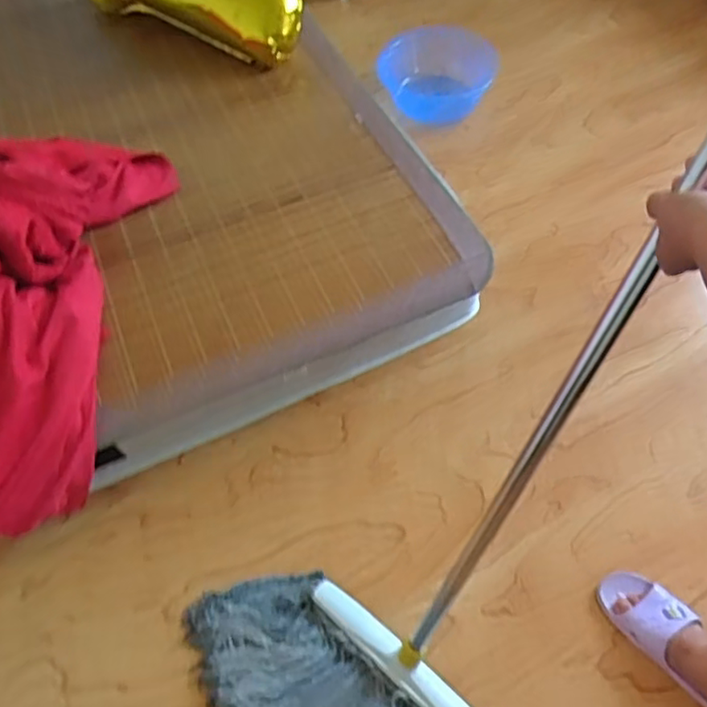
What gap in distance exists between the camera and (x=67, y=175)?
3.895ft

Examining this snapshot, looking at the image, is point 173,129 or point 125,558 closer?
point 125,558

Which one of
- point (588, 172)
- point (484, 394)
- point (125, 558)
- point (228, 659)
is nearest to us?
point (228, 659)

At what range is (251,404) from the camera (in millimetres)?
1164

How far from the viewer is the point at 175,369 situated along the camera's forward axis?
1067mm

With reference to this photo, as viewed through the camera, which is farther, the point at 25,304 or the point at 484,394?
the point at 484,394

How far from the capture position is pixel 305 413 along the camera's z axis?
48.85 inches

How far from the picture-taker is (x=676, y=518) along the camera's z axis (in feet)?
3.582

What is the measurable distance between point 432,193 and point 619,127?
2.515ft

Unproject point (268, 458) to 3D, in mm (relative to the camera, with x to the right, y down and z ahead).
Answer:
(-159, 196, 1202)

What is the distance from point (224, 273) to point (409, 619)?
26.33 inches

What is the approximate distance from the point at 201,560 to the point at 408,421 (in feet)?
1.453

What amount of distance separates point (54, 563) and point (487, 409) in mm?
820

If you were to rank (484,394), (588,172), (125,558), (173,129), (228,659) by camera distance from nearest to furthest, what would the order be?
(228,659) → (125,558) → (484,394) → (173,129) → (588,172)

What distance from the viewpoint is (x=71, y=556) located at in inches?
44.52

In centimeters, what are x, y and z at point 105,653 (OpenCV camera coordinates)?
(-39.2, 47.5, 104.0)

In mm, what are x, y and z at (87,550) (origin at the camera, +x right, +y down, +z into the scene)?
(-463, 342, 1138)

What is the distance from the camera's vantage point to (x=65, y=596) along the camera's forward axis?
1.093 m

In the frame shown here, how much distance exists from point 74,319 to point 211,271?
0.793 ft

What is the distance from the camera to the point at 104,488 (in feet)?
3.897

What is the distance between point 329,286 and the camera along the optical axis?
1.144 m

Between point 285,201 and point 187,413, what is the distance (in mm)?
461

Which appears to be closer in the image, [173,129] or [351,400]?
[351,400]
